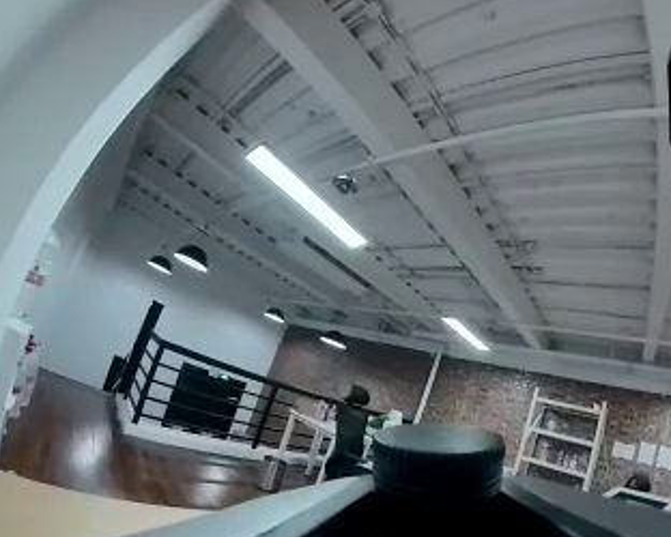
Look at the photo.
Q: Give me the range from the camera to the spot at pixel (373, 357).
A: Somewhere near 18.7 ft.
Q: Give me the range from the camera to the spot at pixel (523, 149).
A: Somewhere near 6.2 ft.
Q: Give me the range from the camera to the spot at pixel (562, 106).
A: Somewhere near 4.9 ft.
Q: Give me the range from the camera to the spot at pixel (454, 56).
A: Somewhere near 5.3 ft.
